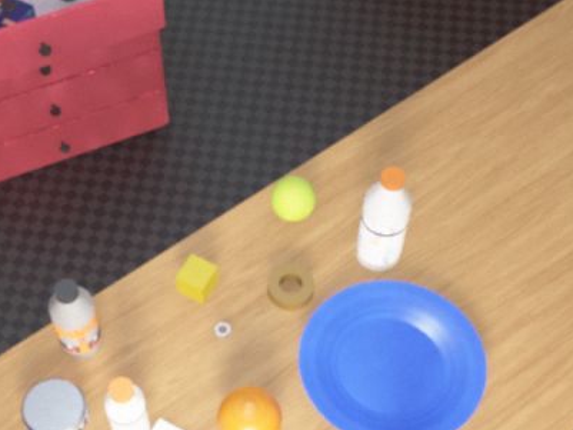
The block located at [197, 279] sits one hundred forty centimetres from the camera.
Seen from the camera, the plate located at [392, 365] lies at a depth of one hundred thirty-eight centimetres.
Checking the can located at [55, 412] against point [247, 149], the one with less depth is the can located at [55, 412].
Along the camera's viewing axis, point [213, 347] is one hundred thirty-nine centimetres out.
distance from the can located at [55, 412] to point [213, 347] is roughly twenty-three centimetres
